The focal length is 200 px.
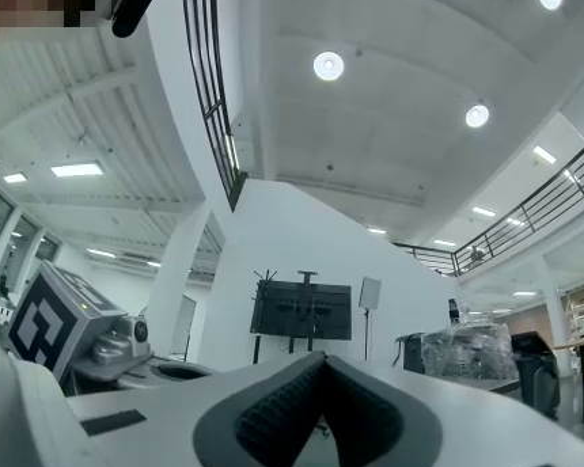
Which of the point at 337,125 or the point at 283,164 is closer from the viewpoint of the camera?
the point at 337,125

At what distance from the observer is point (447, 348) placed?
43.64 inches

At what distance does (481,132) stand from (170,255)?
6.897 meters

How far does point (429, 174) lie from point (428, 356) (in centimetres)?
586.0

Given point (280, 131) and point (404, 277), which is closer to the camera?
point (404, 277)

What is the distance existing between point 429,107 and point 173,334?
20.862 feet

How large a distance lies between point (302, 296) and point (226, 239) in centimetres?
156.6

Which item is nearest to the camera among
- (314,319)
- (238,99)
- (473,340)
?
(473,340)

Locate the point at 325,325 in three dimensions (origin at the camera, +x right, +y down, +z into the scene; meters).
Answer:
(0.378, 1.098, 2.290)

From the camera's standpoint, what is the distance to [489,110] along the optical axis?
3.217 meters

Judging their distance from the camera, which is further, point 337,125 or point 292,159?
point 292,159

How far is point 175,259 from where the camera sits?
6.802 ft

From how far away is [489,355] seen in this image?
2.975 feet

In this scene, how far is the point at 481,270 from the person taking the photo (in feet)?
11.660

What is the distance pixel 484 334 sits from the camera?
100.1cm

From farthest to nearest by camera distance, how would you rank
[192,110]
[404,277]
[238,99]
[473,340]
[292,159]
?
[292,159]
[238,99]
[404,277]
[192,110]
[473,340]

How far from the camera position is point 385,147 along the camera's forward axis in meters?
5.147

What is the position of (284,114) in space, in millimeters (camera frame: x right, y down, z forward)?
(-258, -3050, 5010)

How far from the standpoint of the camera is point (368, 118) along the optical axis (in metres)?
4.608

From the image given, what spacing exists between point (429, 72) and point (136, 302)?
9.286m

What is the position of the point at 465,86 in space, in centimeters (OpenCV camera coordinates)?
(368.0, -347.2, 313.7)

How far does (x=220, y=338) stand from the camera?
2493 mm

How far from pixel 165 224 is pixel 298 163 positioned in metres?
4.162
